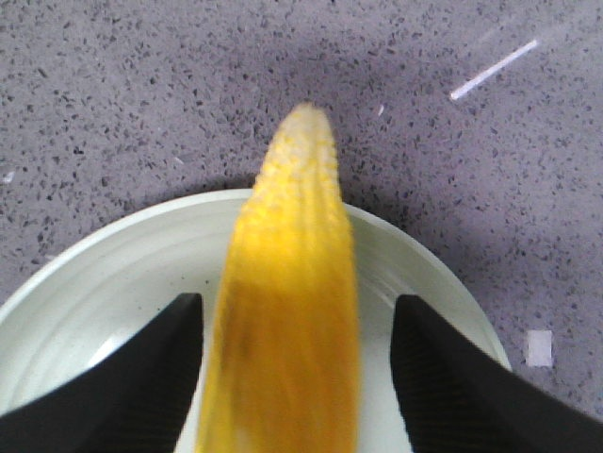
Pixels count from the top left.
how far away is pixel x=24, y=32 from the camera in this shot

178 millimeters

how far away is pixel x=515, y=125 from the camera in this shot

217 millimeters

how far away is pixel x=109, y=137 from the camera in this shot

180 millimeters

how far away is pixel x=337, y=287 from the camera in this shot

119 millimeters

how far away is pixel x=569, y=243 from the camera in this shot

220 millimeters

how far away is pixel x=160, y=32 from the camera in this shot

187 millimeters

